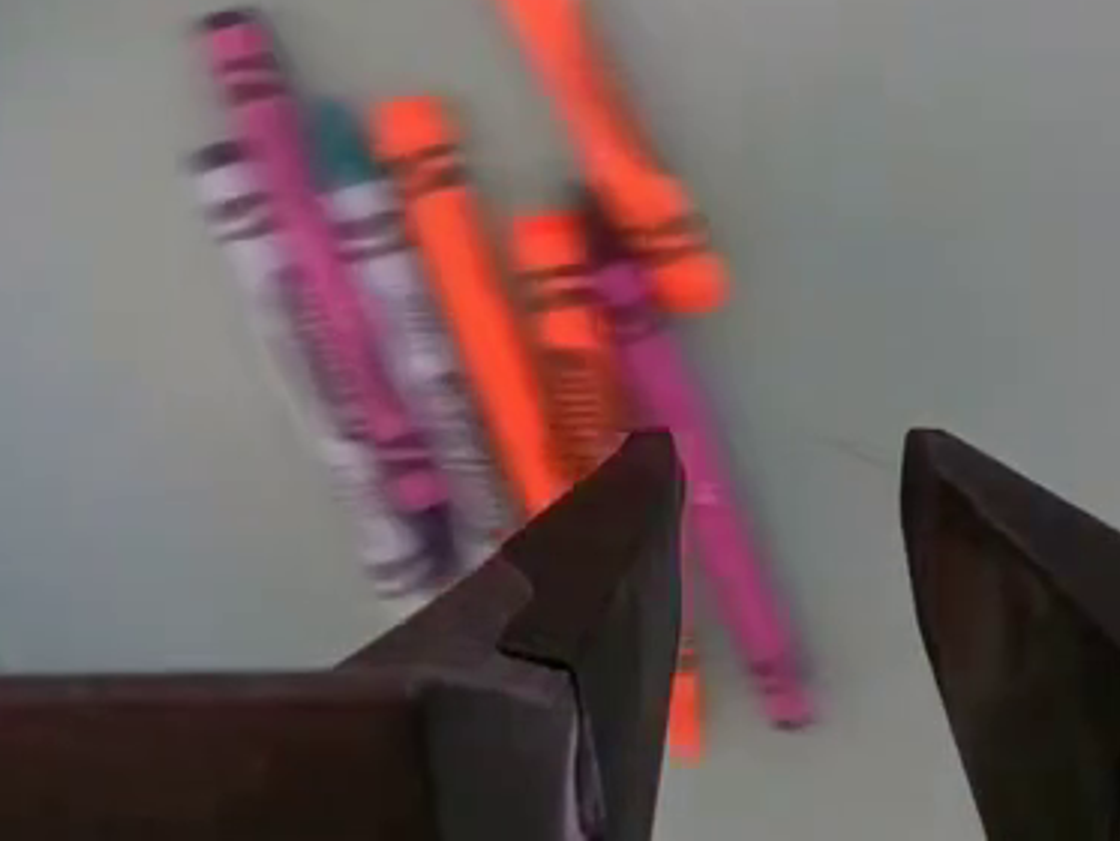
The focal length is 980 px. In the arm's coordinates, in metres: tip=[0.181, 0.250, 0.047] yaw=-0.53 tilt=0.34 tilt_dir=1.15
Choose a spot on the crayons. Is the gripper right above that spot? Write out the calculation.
Crayons: at (466, 331)
Where the gripper would land: (782, 438)
Offset right in the picture ~ -0.043 m
Offset up in the picture ~ 0.016 m
Picture right, in the arm's axes = (cos(yaw), sin(yaw)) = (cos(-0.53), sin(-0.53)) = (0.863, -0.506)
Picture up, in the arm's axes = (-sin(yaw), cos(yaw)) = (0.506, 0.863)
Move = offset right * picture right + offset up * picture up = -0.043 * (0.863, -0.506) + 0.016 * (0.506, 0.863) = (-0.029, 0.036) m
Goal = tip + move = (0.181, 0.250) + (-0.029, 0.036) = (0.152, 0.286) m
Length of the move = sqrt((-0.029)**2 + 0.036**2) = 0.046 m
Lined up (within 0.02 m)? 0.046 >= 0.02, so no
